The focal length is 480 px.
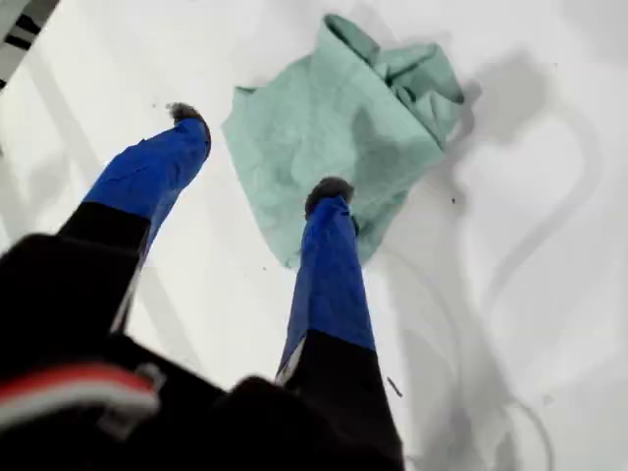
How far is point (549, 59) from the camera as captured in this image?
33.3cm

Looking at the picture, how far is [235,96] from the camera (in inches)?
16.69

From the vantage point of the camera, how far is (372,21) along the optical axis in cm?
39.7

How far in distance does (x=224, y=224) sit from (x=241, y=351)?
4.75 inches

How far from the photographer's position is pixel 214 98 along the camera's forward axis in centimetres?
47.3

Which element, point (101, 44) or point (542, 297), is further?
point (101, 44)

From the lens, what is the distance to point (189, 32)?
489 mm

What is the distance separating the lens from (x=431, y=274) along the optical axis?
0.371 metres

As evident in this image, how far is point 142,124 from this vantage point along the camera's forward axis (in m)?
0.512

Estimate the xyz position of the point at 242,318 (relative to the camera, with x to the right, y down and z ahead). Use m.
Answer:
(-0.063, 0.077, 0.445)

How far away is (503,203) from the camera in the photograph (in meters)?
0.348

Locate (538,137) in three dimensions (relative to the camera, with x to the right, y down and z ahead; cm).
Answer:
(15.8, -6.8, 33.8)

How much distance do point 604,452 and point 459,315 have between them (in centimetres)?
12.4

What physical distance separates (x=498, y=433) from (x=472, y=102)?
0.240 meters

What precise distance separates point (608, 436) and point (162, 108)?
1.555ft

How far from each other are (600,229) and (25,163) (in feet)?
2.023

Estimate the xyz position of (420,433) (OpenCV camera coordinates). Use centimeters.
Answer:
(8.3, 15.1, 36.9)

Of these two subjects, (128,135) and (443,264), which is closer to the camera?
(443,264)

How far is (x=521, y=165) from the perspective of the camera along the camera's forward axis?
13.51 inches

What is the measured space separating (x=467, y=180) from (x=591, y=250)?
0.094 meters
